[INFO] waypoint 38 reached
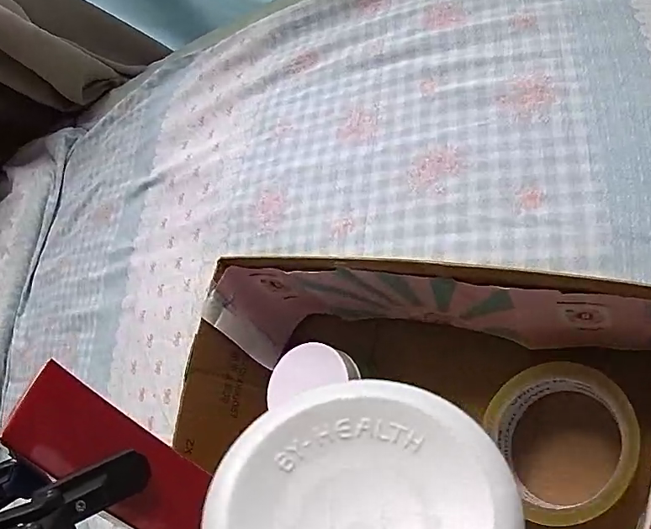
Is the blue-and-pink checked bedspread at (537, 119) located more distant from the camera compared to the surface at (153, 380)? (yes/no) No
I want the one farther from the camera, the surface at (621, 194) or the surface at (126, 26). The surface at (126, 26)
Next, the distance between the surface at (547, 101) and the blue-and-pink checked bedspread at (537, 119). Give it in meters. 0.023 m
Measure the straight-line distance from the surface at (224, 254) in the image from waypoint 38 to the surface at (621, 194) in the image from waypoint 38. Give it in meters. 0.380 m
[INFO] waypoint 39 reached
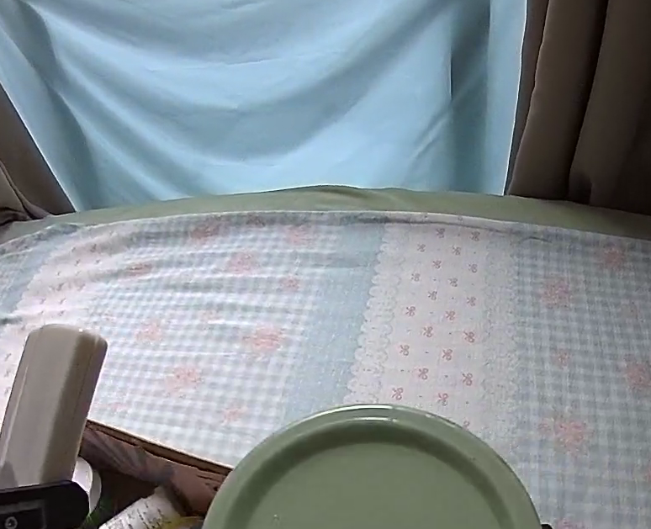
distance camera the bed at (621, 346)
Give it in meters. 0.524 m
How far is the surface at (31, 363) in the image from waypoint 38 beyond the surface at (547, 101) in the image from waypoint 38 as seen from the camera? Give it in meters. 0.329 m
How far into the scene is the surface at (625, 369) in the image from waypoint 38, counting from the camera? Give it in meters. 0.282 m
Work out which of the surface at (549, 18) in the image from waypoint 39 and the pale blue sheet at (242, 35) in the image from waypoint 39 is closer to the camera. The surface at (549, 18) in the image from waypoint 39
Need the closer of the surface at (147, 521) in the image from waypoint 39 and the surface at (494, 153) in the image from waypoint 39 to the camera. The surface at (147, 521) in the image from waypoint 39
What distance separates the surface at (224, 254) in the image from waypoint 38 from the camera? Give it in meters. 0.539 m
